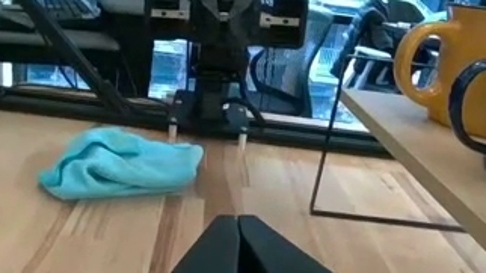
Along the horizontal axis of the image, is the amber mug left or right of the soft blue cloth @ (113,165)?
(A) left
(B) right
B

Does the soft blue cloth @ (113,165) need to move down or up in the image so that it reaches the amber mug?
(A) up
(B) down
A

